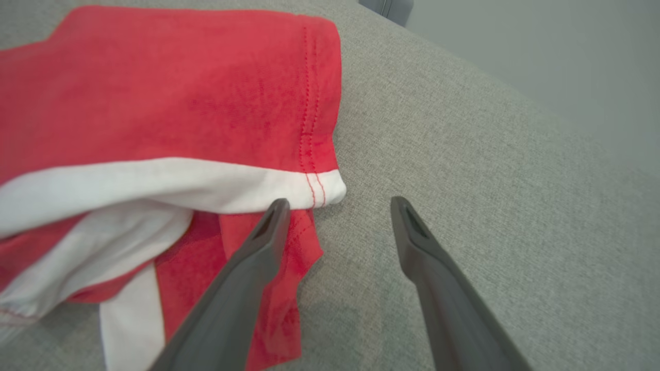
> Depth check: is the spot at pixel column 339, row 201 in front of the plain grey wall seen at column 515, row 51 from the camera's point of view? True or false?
True
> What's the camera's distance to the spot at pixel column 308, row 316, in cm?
Approx. 11.4 centimetres
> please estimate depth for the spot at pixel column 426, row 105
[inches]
Approx. 7.2 inches
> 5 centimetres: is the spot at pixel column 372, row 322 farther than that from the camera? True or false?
True
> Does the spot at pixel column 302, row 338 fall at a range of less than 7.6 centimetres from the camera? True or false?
False
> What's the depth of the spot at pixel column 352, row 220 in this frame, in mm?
Approx. 135 millimetres
